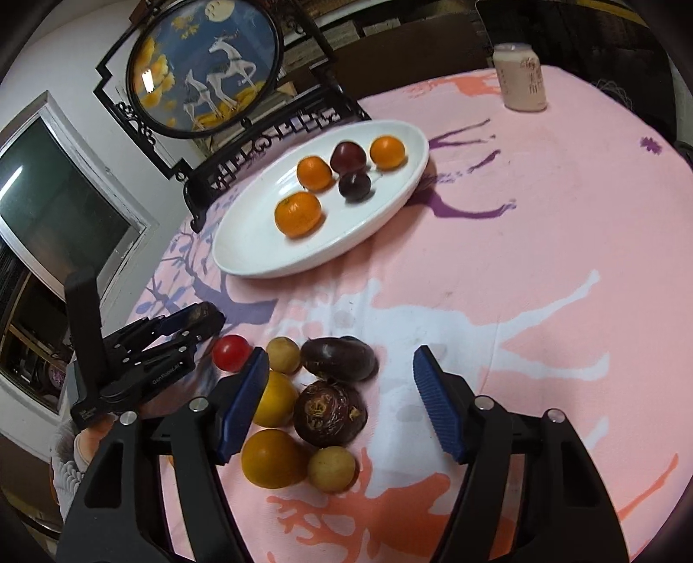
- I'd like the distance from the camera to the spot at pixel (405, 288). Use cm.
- roughly 17.1 cm
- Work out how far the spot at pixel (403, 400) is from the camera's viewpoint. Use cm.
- roughly 13.0 cm
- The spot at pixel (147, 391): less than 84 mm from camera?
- no
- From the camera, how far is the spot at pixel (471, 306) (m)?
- roughly 0.142 m
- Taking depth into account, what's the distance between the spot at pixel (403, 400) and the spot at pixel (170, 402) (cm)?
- roughly 23.7 cm
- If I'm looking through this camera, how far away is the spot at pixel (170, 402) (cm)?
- roughly 21.4 cm
